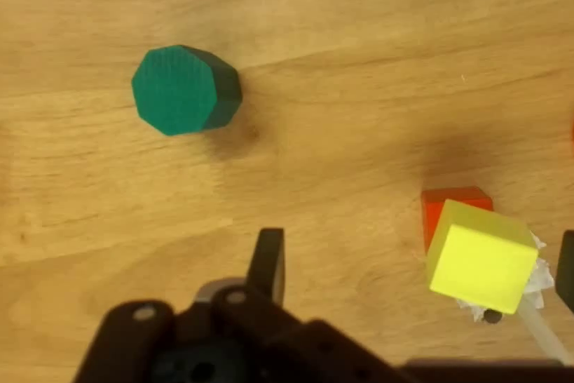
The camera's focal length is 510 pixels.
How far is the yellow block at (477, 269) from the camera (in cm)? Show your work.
Physical size: about 3.5 cm
Edge pixels: (468, 300), (495, 213)
Size in pixels = sqrt((495 - 468)^2 + (300 - 213)^2) = 91 px
Distance from the camera = focal length * physical size / size in pixels = 510 * 3.5 / 91 = 19.6 cm
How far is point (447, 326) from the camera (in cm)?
26.4
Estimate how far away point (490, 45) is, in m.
0.238
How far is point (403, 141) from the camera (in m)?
0.250
